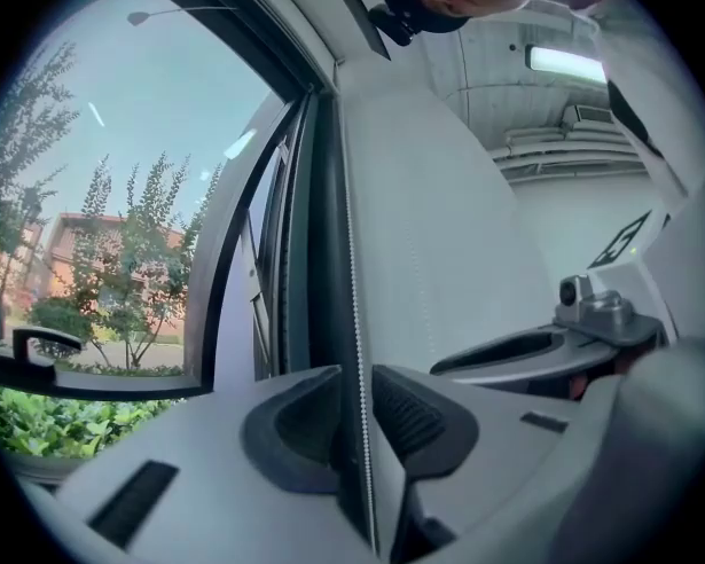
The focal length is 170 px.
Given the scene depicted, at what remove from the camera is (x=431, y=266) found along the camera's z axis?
0.620 feet

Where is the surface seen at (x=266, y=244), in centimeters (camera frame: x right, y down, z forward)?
(-13.6, -5.9, 25.6)

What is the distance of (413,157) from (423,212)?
108 millimetres

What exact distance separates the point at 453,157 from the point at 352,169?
0.562ft

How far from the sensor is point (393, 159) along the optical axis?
246 mm

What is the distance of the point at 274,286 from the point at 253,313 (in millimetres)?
75

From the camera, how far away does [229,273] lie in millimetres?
278

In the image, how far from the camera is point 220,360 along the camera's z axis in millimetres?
261

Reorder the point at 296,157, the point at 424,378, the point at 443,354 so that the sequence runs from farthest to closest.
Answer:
1. the point at 296,157
2. the point at 443,354
3. the point at 424,378

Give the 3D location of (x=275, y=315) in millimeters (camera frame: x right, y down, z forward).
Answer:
(-79, 35, 169)

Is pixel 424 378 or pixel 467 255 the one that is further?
pixel 467 255

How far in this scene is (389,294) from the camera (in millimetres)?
207

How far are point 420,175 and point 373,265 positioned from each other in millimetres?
150

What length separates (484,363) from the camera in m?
0.082

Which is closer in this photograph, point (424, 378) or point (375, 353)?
point (424, 378)

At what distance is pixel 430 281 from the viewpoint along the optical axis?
18.6 cm

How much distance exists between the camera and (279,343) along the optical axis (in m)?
0.159
